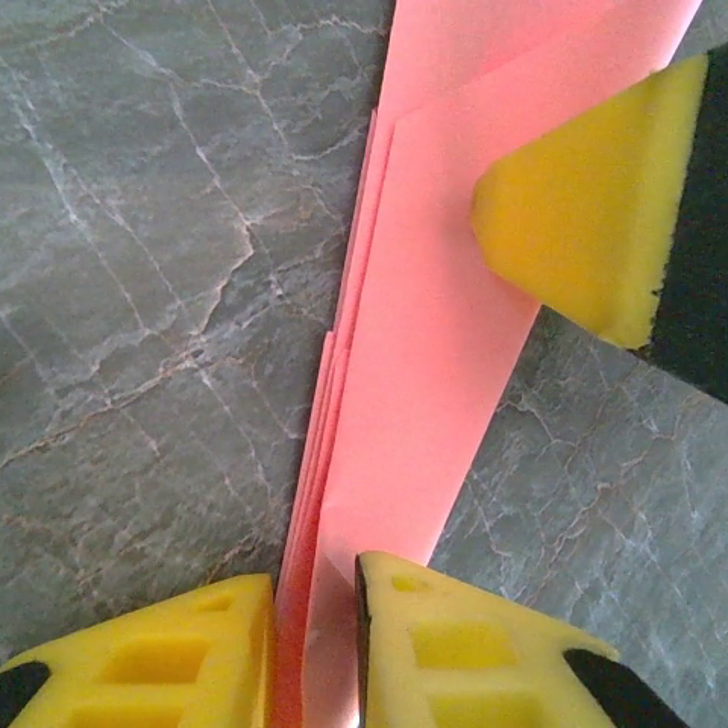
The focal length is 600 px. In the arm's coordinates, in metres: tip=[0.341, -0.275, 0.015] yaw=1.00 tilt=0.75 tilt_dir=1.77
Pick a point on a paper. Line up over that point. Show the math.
Paper: at (429, 329)
Going straight down, the gripper lands at: (308, 581)
Gap right in the image ≈ 0.024 m
Gap up in the image ≈ 0.042 m
Image right, in the arm's axes = (cos(yaw), sin(yaw)) = (cos(1.00), sin(1.00)) = (0.540, 0.841)
Image up, in the arm's axes = (-sin(yaw), cos(yaw)) = (-0.841, 0.540)
Move = gap right × image right + gap up × image up = 0.024 × (0.540, 0.841) + 0.042 × (-0.841, 0.540) = (-0.022, 0.043) m
New position = tip + move = (0.341, -0.275) + (-0.022, 0.043) = (0.319, -0.232) m
Distance to move = √((-0.022)² + 0.043²) = 0.048 m
Lined up before moving (within 0.02 m)? 0.048 ≥ 0.02, so no
